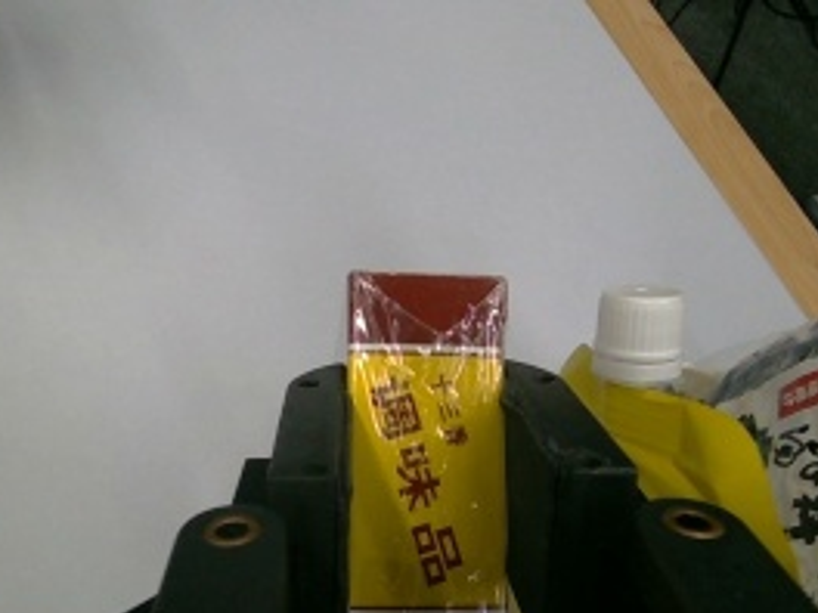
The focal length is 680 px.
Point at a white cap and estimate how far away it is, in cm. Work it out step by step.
Position in the image: (639, 329)
Edge pixels: (638, 289), (638, 385)
Size in pixels = 385 - 289 = 96 px
Physical size ~ 2.3 cm
Depth = focal length * physical size / size in pixels = 680 * 2.3 / 96 = 16.3 cm
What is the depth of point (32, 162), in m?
0.368
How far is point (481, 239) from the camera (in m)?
0.399
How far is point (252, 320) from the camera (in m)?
0.358
